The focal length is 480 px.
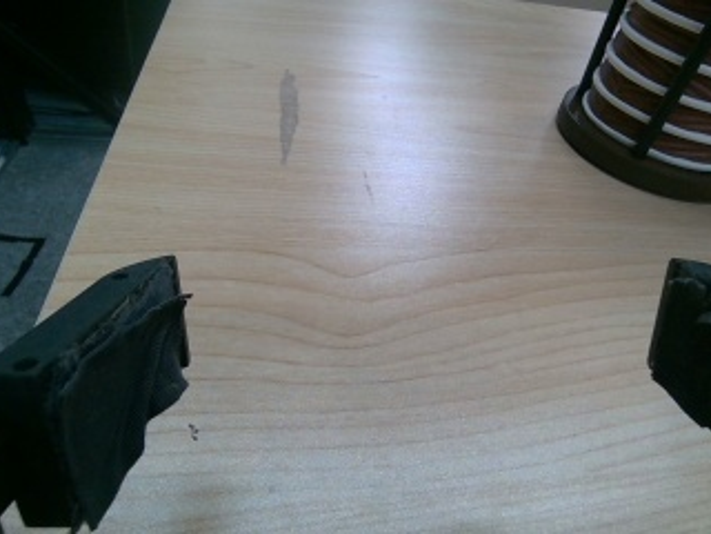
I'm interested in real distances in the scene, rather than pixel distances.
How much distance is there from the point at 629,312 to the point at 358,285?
10.0cm

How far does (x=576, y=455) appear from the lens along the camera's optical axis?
131 millimetres

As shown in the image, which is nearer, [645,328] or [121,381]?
[121,381]

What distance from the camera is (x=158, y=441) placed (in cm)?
12.1

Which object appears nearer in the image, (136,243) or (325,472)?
(325,472)

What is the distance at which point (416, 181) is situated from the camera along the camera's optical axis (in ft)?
0.704

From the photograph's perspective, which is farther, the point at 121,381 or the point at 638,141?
the point at 638,141

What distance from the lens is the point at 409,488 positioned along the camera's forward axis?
0.120 meters

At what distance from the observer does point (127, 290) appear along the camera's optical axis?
77 millimetres

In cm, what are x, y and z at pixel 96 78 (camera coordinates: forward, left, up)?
(124.0, 66.0, 47.9)

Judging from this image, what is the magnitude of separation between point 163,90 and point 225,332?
0.155m

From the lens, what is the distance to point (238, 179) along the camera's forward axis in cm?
20.0

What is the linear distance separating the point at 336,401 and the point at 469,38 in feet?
1.033

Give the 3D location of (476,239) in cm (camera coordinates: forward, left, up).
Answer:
(19.2, -4.8, 1.1)

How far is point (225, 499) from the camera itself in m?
0.113

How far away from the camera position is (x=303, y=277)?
0.166 m

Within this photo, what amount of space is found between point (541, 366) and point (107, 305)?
0.126 m

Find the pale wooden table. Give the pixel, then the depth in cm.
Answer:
[398, 143], 23.6 cm
